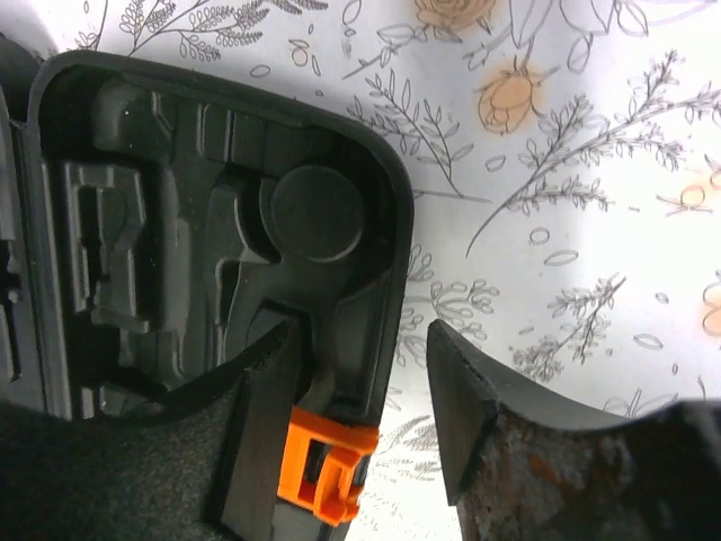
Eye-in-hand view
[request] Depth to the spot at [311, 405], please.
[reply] I'd estimate 17.2 cm.
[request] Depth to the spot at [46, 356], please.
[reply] I'd estimate 20.9 cm.
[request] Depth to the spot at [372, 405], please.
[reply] I'd estimate 16.4 cm.
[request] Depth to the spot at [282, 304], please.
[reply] I'd estimate 17.6 cm.
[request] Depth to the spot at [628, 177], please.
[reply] I'd estimate 14.3 cm.
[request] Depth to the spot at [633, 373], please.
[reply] I'd estimate 16.5 cm.
